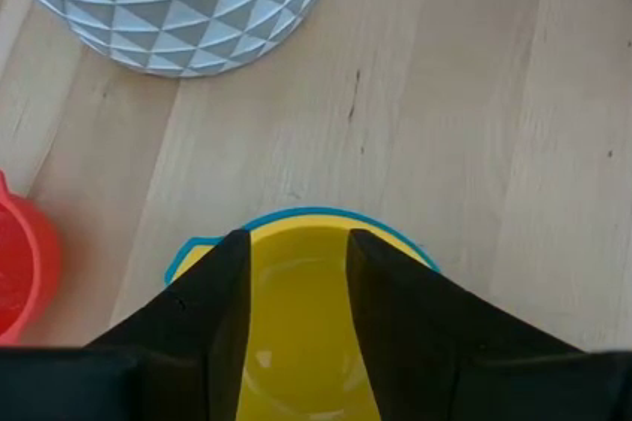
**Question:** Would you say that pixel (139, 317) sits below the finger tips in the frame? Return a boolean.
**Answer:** True

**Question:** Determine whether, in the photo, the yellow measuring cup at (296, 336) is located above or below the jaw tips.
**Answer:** Below

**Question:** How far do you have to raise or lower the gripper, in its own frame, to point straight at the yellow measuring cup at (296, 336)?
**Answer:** 2.3in down

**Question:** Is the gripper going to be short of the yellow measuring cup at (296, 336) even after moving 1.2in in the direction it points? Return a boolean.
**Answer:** True

